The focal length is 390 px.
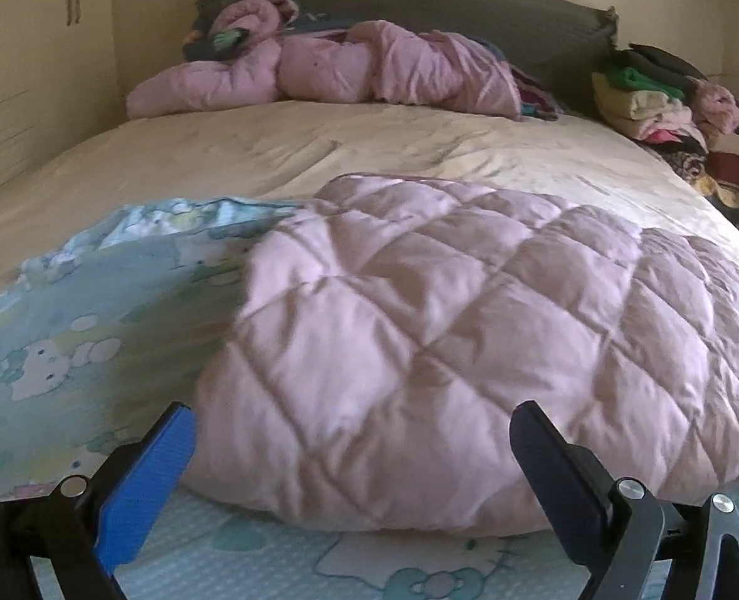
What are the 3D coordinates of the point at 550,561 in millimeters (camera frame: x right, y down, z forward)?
(103, 144, 161)

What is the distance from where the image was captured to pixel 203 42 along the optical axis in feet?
3.592

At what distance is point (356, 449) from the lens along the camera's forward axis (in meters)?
0.162

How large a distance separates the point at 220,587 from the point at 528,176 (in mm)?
725

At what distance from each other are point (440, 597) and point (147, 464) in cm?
16.1

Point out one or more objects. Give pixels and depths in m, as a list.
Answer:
- crumpled pink jacket [339, 69]: 1.064 m
- light blue cartoon-print sheet [57, 354]: 0.258 m
- pink quilted garment [477, 341]: 0.184 m
- cream bedspread [289, 153]: 0.684 m

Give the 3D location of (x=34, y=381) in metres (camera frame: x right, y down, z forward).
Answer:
(-0.283, 0.069, 0.230)

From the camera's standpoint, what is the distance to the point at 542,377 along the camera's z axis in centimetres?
17.1

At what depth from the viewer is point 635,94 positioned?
3.753 ft

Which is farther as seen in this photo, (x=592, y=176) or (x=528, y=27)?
(x=528, y=27)

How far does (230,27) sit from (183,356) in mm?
1349

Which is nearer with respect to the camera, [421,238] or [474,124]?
[421,238]

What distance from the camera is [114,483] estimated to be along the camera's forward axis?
0.062m

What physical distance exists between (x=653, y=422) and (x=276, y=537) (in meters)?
0.207

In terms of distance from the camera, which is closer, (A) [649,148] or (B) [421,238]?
(B) [421,238]

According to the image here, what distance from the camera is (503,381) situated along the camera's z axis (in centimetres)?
17.0

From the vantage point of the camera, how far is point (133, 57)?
1745 mm

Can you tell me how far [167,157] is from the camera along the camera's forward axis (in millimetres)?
708
